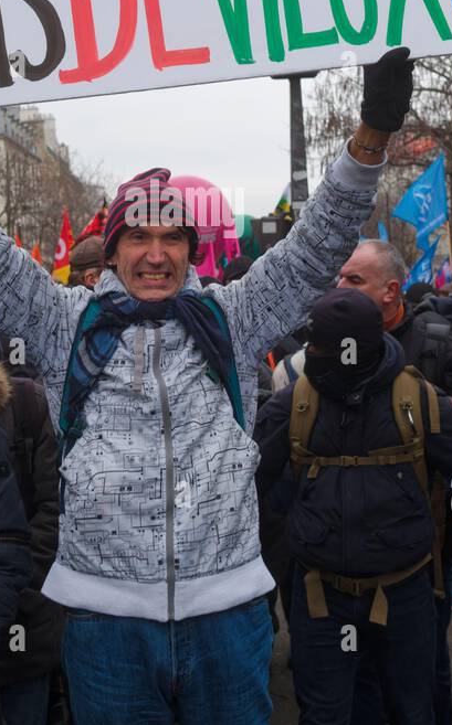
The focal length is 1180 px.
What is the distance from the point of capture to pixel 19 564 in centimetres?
281

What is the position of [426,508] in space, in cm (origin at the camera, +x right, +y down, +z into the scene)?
(60, 44, 363)

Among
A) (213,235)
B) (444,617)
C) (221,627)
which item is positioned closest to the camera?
(221,627)

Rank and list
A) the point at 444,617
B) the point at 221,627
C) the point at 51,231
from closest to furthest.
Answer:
the point at 221,627 < the point at 444,617 < the point at 51,231

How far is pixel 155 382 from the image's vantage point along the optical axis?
255 cm

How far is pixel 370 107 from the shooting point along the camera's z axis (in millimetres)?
2589

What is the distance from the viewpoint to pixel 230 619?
255 cm

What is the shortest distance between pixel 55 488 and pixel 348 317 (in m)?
1.00

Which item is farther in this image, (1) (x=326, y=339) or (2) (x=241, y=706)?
(1) (x=326, y=339)

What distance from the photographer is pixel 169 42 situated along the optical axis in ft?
8.89

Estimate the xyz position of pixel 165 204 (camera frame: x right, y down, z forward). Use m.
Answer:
(-0.14, -0.36, 2.63)

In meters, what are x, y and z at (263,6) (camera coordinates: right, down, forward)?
(0.09, -0.85, 2.73)

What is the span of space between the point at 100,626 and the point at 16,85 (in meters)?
1.20

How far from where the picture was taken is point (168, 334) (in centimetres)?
261

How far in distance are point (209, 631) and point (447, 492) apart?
5.22ft

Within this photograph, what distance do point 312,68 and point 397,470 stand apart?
1391mm

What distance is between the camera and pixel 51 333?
268cm

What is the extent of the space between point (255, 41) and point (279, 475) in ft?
5.02

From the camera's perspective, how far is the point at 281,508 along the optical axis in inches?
151

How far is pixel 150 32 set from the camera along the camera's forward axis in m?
2.70

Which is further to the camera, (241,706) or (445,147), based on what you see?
(445,147)

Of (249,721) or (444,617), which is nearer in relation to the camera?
(249,721)

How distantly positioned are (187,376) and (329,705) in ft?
4.88
